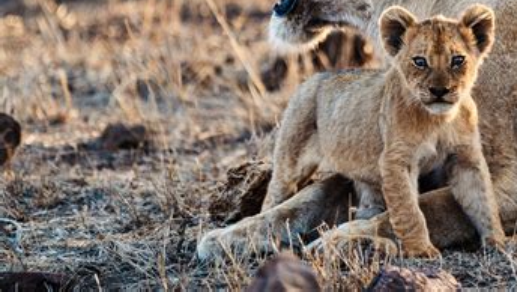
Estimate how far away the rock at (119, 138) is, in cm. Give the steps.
Edges: (95, 142), (150, 142)
Real size ≈ 29.8 cm
Apparent size = 150 − 95 = 55 px
Focal length ≈ 3110 px
Distance = focal length × real size / apparent size = 3110 × 29.8 / 55 = 1685.1 cm
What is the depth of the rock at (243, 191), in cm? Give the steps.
Edges: (211, 219), (268, 163)
Real size ≈ 34.5 cm
Apparent size = √((268 − 211)² + (219 − 163)²) = 80 px
Distance = focal length × real size / apparent size = 3110 × 34.5 / 80 = 1341.2 cm
